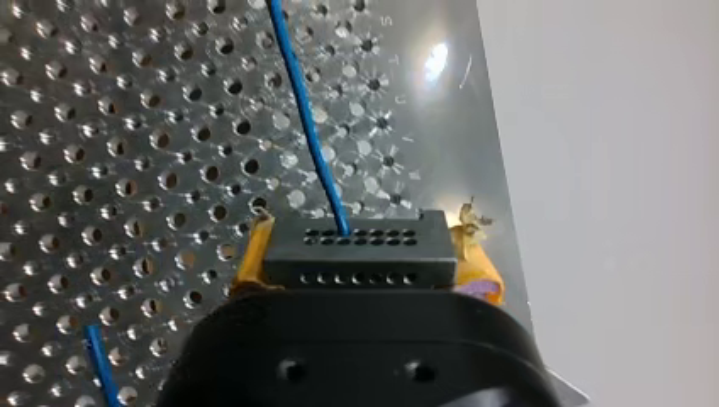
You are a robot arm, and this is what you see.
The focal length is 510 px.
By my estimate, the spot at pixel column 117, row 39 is 24.9cm from the camera.
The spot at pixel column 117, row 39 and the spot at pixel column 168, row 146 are 5.7cm apart.
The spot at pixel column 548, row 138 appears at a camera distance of 28.0cm.
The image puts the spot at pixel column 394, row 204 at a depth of 26.7cm.
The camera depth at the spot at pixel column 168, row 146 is 25.2cm.
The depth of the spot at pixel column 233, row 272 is 25.7cm.
